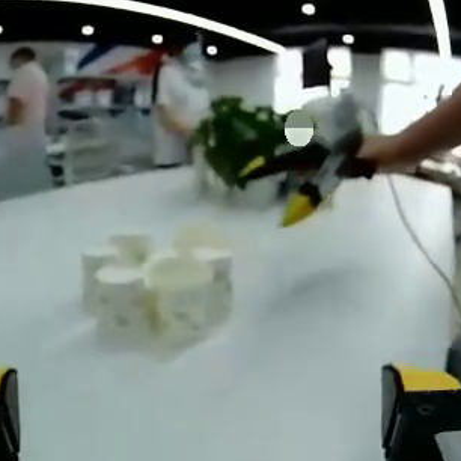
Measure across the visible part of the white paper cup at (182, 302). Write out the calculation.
Physical size ≈ 6.0 cm
Opposite edges: (154, 302), (208, 302)
Apparent size = 208 − 154 = 54 px
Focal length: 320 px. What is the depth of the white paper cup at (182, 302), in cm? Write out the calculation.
Distance from the camera = focal length × physical size / apparent size = 320 × 6.0 / 54 = 35.6 cm
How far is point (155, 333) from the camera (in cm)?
37.3
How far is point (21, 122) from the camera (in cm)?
204.2
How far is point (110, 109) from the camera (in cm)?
486.0
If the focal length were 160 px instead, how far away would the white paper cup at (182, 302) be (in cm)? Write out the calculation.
Distance from the camera = focal length × physical size / apparent size = 160 × 6.0 / 54 = 17.8 cm
